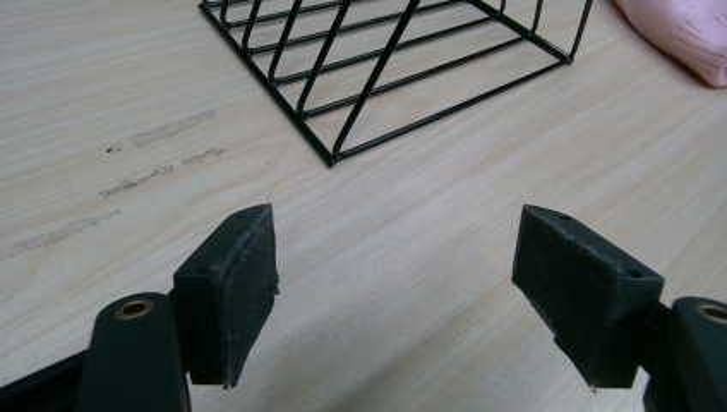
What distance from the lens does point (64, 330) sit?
12.2 cm

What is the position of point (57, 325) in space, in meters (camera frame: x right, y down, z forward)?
(-0.102, 0.039, 0.122)

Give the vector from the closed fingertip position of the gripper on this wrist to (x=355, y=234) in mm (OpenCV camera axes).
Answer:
(-13, 4, 41)

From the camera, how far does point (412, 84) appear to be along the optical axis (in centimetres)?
22.0

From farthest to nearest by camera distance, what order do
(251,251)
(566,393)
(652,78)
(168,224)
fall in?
(652,78) > (168,224) > (566,393) > (251,251)

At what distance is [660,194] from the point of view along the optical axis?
0.187m

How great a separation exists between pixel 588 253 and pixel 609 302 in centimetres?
1.0

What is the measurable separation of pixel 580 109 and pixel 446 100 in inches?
3.29

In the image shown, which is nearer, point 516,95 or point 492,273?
point 492,273

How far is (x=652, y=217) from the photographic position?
0.582 ft

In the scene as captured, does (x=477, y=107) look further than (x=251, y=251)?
Yes

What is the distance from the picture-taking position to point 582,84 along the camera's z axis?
0.238 meters

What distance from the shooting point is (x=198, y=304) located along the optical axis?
0.219 ft

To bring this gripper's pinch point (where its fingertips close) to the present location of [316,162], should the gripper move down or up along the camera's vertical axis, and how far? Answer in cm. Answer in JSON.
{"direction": "up", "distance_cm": 2.8}

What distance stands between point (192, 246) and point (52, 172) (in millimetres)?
74

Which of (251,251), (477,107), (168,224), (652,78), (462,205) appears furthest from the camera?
(652,78)

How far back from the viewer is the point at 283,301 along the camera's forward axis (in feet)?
0.443

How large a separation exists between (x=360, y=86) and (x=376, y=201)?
0.082 m

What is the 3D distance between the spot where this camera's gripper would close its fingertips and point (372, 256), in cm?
3.9

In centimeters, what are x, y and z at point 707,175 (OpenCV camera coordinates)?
(18.5, -1.6, 19.9)

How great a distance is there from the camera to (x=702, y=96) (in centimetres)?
24.5

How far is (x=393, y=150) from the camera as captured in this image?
186 mm

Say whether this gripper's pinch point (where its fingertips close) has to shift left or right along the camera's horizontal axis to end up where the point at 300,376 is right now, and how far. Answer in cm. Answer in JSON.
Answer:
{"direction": "left", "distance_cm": 3.0}

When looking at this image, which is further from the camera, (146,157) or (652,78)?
(652,78)

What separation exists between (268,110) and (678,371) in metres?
0.184

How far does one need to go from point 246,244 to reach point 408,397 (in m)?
0.079

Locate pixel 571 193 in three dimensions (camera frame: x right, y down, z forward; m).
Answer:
(0.102, -0.006, 0.181)
